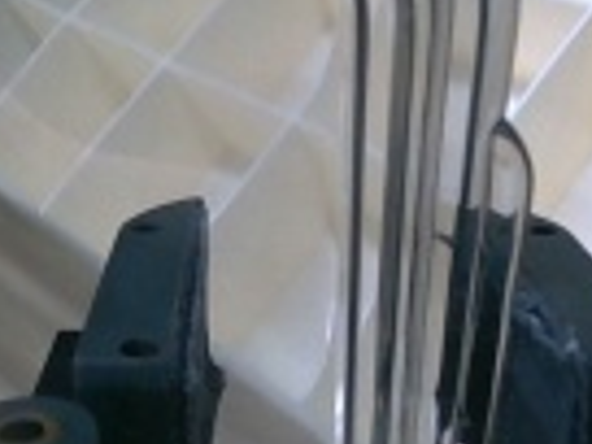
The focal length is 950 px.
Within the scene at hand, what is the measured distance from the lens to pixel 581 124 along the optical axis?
26.2 cm

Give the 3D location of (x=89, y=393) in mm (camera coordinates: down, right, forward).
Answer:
(13, -16, 73)

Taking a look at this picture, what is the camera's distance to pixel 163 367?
7.4 cm

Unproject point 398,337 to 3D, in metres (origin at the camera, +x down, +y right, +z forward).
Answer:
(0.011, 0.009, 0.089)

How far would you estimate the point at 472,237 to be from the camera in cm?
8.8

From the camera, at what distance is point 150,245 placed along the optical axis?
9.4cm

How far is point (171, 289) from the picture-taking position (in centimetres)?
8.5

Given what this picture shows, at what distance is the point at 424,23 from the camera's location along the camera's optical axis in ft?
0.256

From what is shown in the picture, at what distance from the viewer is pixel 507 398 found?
0.296ft

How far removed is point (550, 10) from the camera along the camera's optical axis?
30.0 cm

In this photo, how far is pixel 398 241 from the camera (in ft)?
0.282
